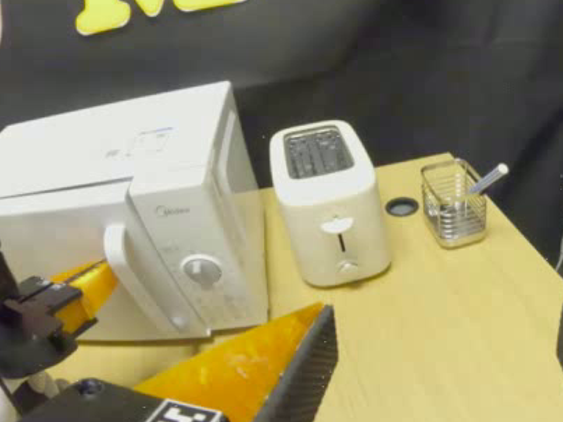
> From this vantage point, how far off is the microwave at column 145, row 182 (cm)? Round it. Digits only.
41
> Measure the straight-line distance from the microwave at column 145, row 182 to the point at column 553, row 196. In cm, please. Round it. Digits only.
99
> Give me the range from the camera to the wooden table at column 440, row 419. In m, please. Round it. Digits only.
0.38
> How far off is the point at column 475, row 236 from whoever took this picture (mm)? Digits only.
570
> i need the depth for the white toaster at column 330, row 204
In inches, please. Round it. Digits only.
20
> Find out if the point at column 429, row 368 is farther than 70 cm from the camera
No.
